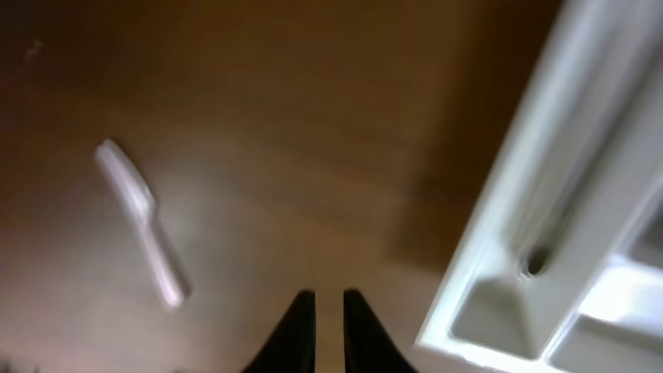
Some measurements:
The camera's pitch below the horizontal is 69 degrees.
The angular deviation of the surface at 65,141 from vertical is 90 degrees.
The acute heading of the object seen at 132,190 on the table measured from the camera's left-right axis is 76 degrees.
